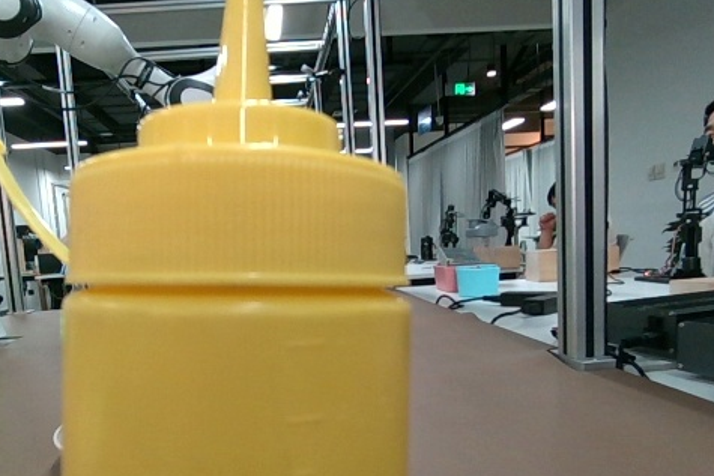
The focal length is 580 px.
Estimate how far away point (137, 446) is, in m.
0.082
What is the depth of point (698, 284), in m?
1.064
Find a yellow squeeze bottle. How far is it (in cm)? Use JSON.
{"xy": [236, 406], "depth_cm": 7.9}
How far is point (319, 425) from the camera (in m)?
0.082
